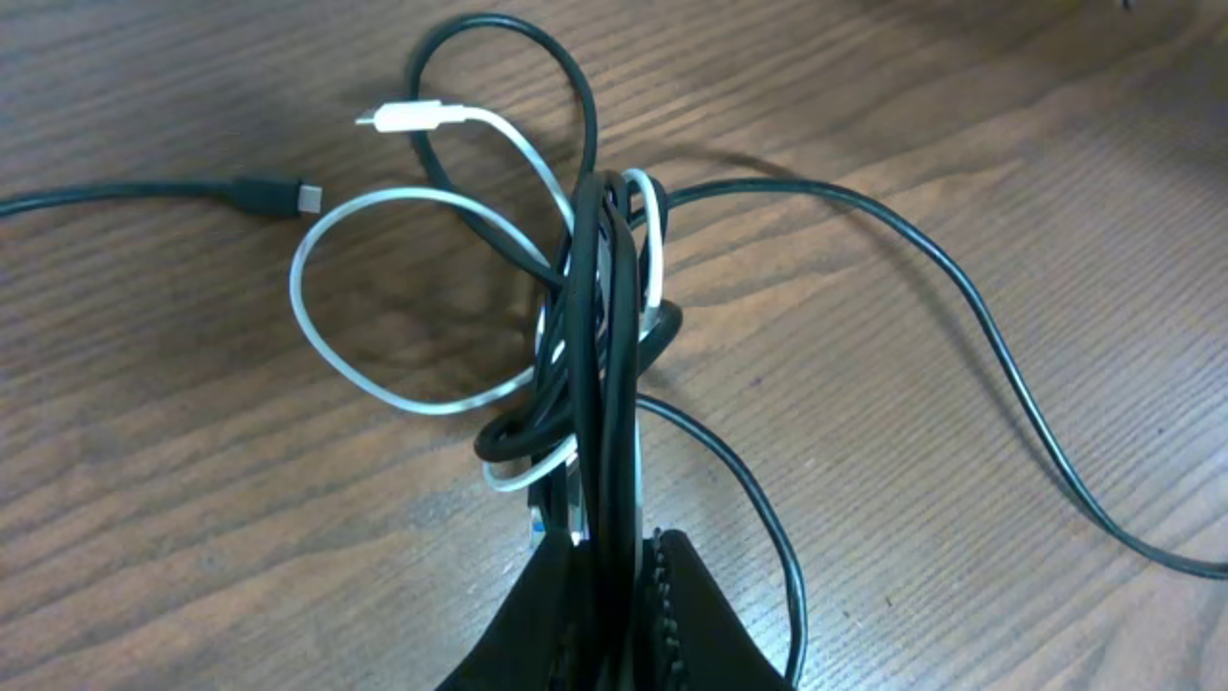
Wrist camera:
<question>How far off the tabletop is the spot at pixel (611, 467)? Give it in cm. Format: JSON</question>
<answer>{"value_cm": 13.3}</answer>
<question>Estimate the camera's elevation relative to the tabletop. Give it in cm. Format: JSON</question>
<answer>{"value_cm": 21.4}</answer>
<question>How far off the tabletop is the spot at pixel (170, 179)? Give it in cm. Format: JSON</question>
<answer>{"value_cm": 0.0}</answer>
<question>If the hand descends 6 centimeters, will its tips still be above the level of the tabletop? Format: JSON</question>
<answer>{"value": true}</answer>
